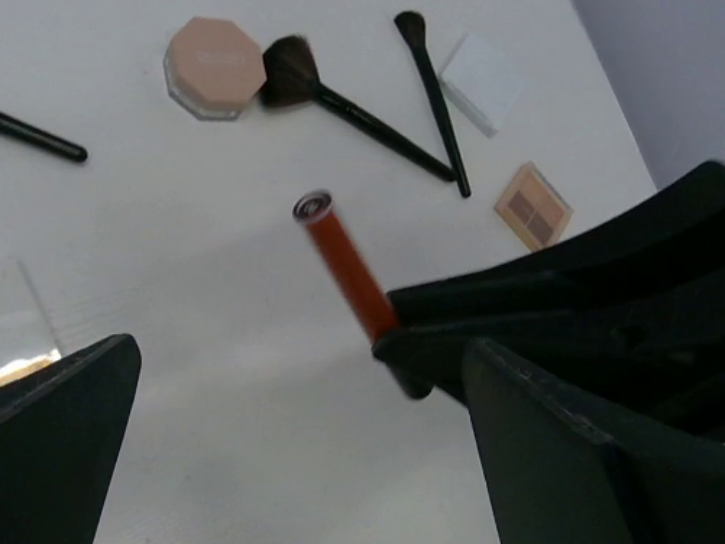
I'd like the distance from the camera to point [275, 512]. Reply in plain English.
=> The distance between the lens and point [275, 512] is 13.7 inches.
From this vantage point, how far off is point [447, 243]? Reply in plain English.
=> The distance from the camera to point [447, 243] is 18.7 inches.
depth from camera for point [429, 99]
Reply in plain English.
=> From where the picture was taken, point [429, 99] is about 19.9 inches away.
